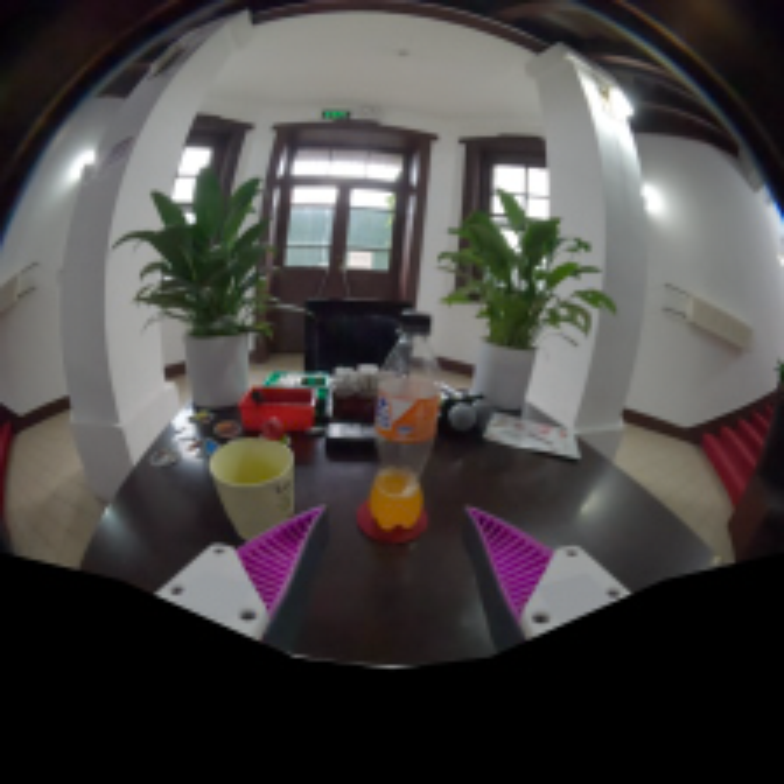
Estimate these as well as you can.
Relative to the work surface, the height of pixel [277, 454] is 84 millimeters.
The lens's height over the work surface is 270 millimeters.
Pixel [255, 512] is 54 millimeters above the work surface.
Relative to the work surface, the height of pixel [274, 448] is 90 millimeters.
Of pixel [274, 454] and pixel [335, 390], pixel [335, 390] is lower.
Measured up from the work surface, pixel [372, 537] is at 0 millimeters.
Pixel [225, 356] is 121 millimeters above the work surface.
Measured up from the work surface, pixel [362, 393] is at 44 millimeters.
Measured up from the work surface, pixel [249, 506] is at 63 millimeters.
